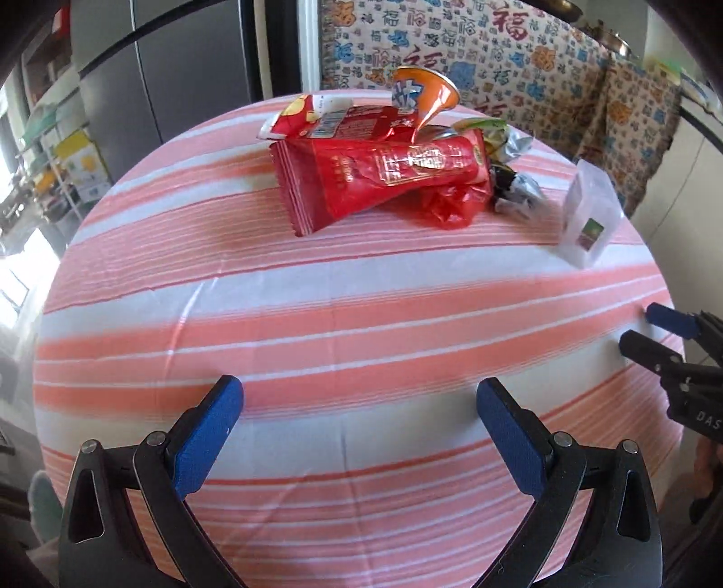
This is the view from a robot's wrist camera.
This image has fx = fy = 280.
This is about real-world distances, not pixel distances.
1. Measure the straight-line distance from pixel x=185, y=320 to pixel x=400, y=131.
Around 180 millimetres.
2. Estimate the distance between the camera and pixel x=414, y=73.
Around 151 millimetres.
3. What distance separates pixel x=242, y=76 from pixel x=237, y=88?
Around 49 millimetres.
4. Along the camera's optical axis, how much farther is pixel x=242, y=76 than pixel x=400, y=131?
Around 465 millimetres.
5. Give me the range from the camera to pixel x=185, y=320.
Around 147 millimetres.
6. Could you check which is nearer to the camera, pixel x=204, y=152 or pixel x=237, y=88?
Pixel x=204, y=152.
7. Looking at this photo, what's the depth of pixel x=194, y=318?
Around 148 millimetres.
